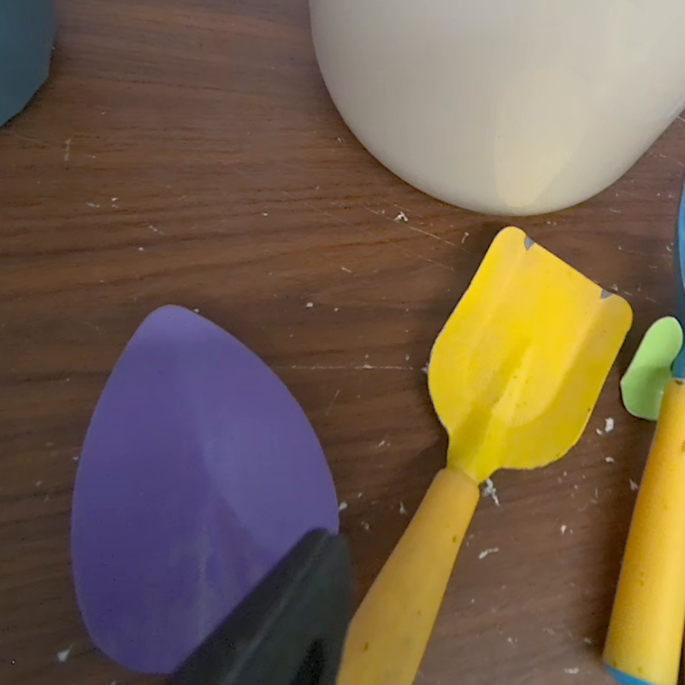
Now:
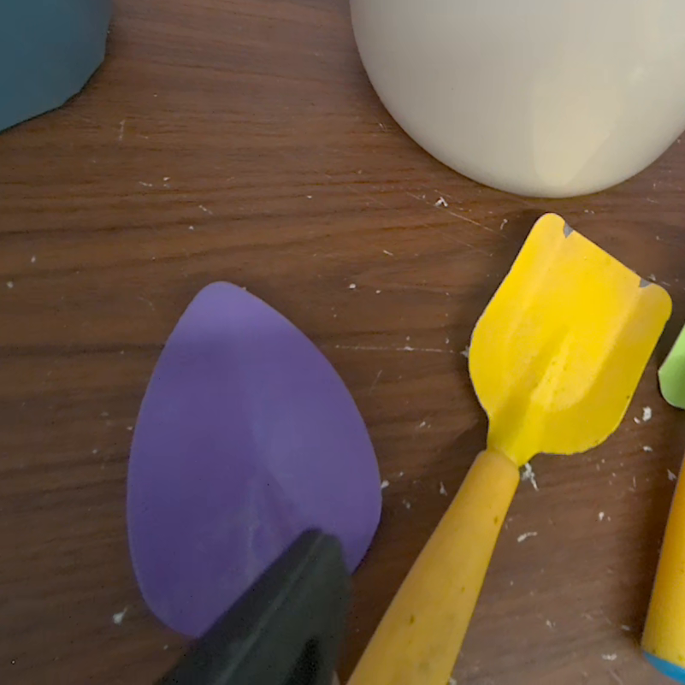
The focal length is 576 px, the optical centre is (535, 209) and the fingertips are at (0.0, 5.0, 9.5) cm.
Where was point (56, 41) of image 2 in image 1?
out of view
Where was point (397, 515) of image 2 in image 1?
[355, 537]
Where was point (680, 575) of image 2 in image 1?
[640, 586]
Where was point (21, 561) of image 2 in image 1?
out of view
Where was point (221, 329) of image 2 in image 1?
[170, 353]
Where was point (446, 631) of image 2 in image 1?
[401, 656]
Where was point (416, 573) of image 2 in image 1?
[372, 597]
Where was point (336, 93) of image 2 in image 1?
[294, 108]
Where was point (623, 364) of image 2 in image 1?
[585, 376]
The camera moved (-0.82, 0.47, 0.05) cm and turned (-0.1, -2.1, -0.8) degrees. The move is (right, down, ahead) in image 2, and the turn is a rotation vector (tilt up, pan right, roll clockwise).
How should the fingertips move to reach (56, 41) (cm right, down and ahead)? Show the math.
In image 1: out of view, so can't triangulate
Depth ≈ 20.4 cm
Right of the camera ≈ -17.0 cm
Down from the camera ≈ -5.6 cm
Offset = (right, down, depth) - fingertips = (-17.0, -5.6, 20.4) - (0.0, 5.0, 9.5) = (-17.0, -10.6, 10.9) cm
Between the fingers? no
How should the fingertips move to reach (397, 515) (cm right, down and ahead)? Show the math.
In image 1: (355, 537)
Lens distortion: small
With the camera's turn undone = (355, 537) rotated by (0.1, 2.1, 0.8) degrees = (374, 530)
Disparity in x = 374 - 397 = -23 px
Pixels from centre = 374 - 535 = -161 px
Depth = (focal length × move right - pixels from centre × move ahead) / disparity = (576 × (-0.82) - (-161) × 0.05) / (-23) = (-472.32 - (-8.05)) / (-23) = -464.27 / (-23) = 20.2 cm
Right of the camera ≈ -4.8 cm
Down from the camera ≈ 10.0 cm
Offset = (right, down, depth) - fingertips = (-4.8, 10.0, 20.2) - (0.0, 5.0, 9.5) = (-4.8, 5.0, 10.7) cm
Between the fingers? no
